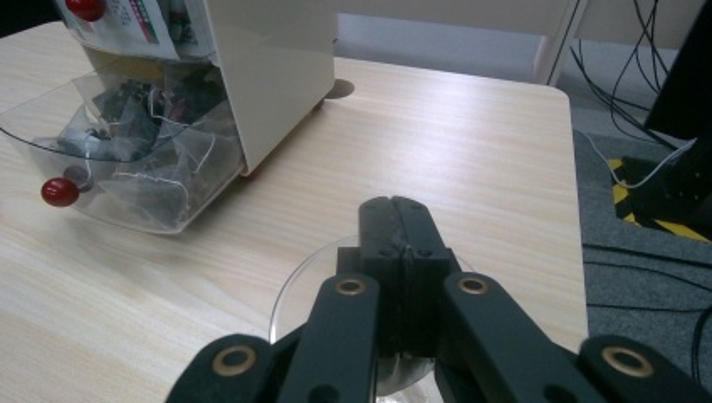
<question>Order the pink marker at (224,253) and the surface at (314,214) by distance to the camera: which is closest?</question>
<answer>The camera can't see the pink marker from here.</answer>
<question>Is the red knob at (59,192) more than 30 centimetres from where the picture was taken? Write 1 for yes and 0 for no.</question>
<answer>0</answer>
